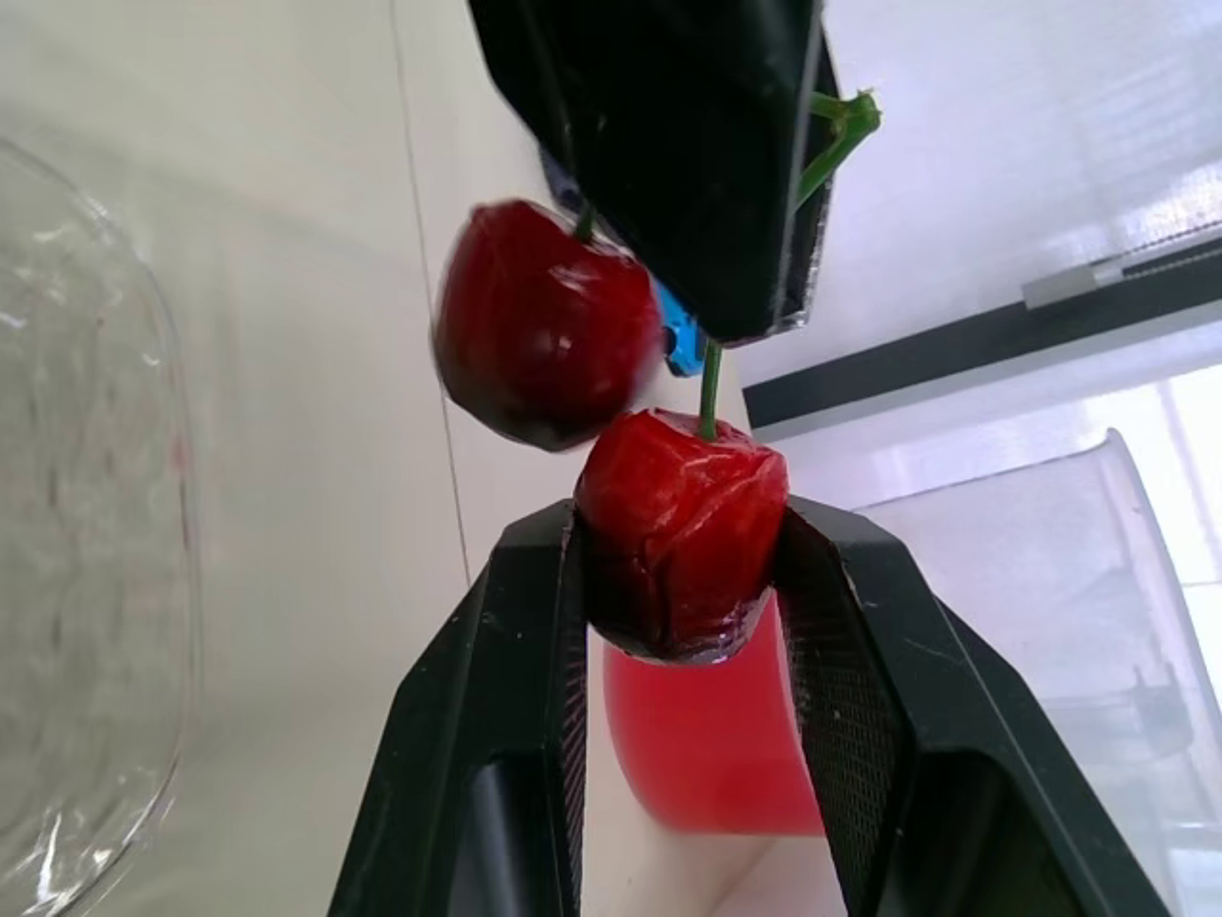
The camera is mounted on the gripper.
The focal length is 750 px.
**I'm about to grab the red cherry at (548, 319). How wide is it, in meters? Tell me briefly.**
0.028 meters

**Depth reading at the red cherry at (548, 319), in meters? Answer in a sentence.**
The red cherry at (548, 319) sits about 0.086 meters away.

